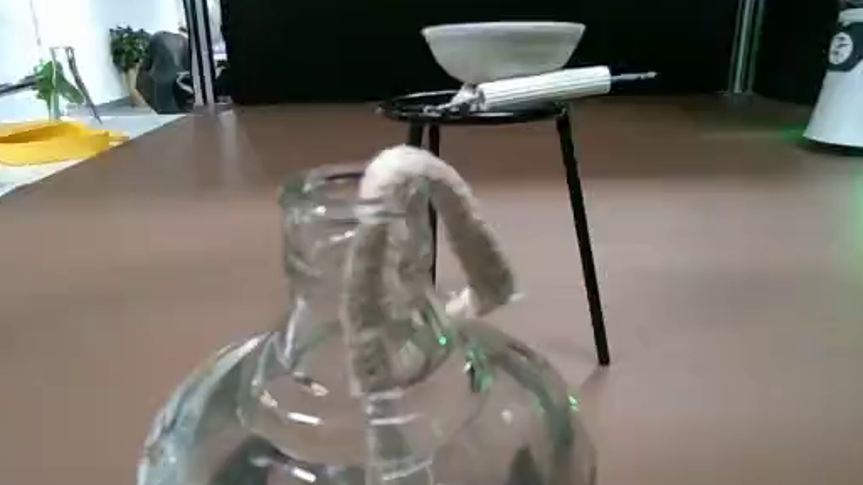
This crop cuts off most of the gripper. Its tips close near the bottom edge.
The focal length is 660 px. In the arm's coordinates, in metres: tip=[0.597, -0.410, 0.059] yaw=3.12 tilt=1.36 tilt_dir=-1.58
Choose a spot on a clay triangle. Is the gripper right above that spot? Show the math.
Clay triangle: pixel (540, 90)
Where the gripper would land: below the picture
Error right in the picture ≈ 0.056 m
Error up in the picture ≈ 0.136 m
Picture right, in the arm's axes = (cos(yaw), sin(yaw)) = (cos(3.12), sin(3.12)) = (-1.000, 0.022)
Picture up, in the arm's axes = (-sin(yaw), cos(yaw)) = (-0.022, -1.000)
Move = error right × picture right + error up × picture up = 0.056 × (-1.000, 0.022) + 0.136 × (-0.022, -1.000) = (-0.059, -0.135) m
New position = tip + move = (0.597, -0.410) + (-0.059, -0.135) = (0.538, -0.545) m
Length of the move = √((-0.059)² + (-0.135)²) = 0.147 m
Lined up (within 0.02 m)? 0.147 ≥ 0.02, so no
